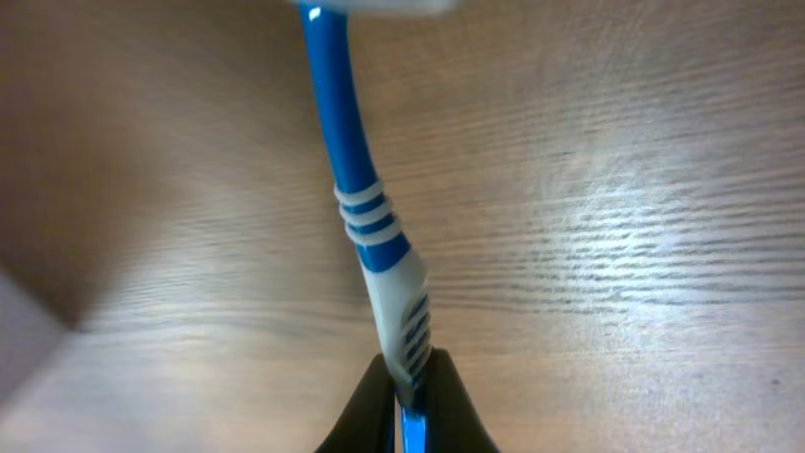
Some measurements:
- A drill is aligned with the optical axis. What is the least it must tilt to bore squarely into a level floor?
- 36°
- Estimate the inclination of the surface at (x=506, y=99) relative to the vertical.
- 90°
